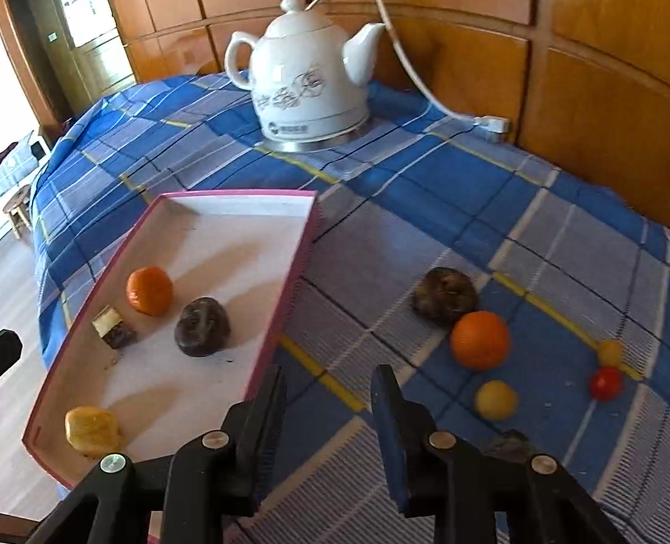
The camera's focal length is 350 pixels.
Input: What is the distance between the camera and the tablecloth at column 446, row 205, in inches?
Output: 12.7 in
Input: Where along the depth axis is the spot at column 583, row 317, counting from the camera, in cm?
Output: 23.1 cm
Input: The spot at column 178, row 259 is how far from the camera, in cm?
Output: 31.4 cm
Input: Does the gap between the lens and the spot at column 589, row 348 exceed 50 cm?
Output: No
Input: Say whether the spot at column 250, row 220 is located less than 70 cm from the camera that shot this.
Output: Yes
